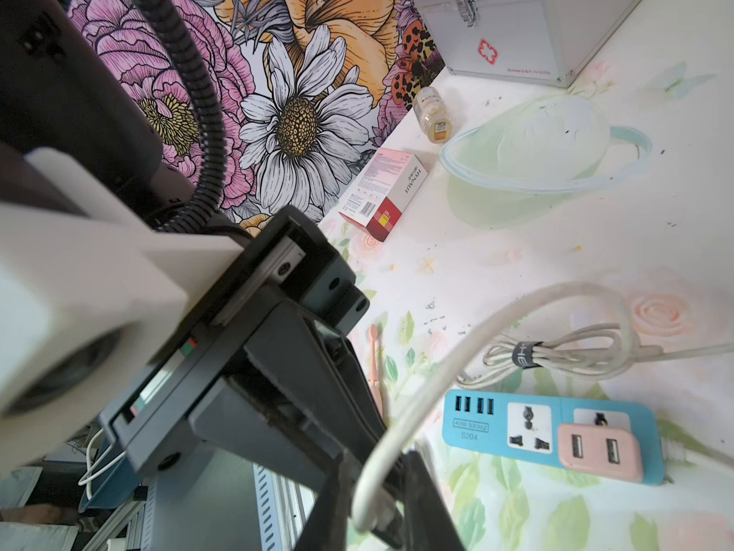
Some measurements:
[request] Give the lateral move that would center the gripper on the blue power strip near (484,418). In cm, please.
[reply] right: 9.7 cm
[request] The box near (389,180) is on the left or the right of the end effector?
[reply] right
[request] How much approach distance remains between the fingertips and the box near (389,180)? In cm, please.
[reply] about 44.9 cm
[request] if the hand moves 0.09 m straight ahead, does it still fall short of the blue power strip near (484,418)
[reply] yep
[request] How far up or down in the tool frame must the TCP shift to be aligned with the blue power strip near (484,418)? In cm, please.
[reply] down: 13.9 cm
